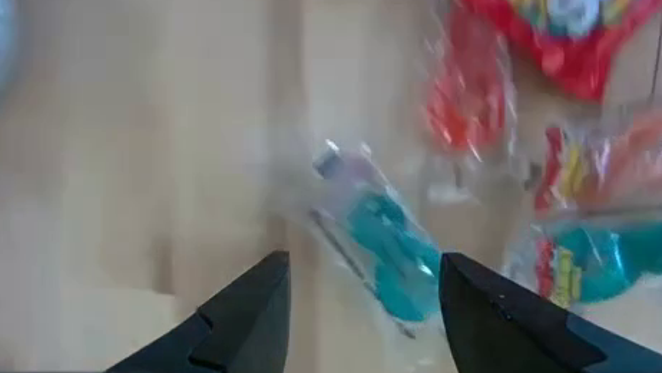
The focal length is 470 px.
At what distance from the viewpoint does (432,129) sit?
0.517 ft

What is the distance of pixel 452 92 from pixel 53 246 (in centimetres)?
16.1

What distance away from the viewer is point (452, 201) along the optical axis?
0.157 meters

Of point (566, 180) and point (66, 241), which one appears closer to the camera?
point (566, 180)

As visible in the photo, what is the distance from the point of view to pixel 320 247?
6.57 inches

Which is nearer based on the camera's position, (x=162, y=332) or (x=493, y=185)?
(x=493, y=185)

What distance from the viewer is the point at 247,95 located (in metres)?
0.168

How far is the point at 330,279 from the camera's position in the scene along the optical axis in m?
0.167

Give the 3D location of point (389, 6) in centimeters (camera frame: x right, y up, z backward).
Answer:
(1.9, 6.0, -15.8)

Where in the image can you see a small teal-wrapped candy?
[389, 263]

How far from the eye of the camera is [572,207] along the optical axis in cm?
15.0

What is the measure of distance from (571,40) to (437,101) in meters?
0.042

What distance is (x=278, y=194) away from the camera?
0.168 meters

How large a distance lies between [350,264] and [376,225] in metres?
0.019

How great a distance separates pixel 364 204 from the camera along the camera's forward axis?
160mm

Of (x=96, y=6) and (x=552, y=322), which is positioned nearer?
(x=552, y=322)

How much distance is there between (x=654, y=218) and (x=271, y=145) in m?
0.128

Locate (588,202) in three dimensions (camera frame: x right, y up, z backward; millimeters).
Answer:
(83, -5, -149)
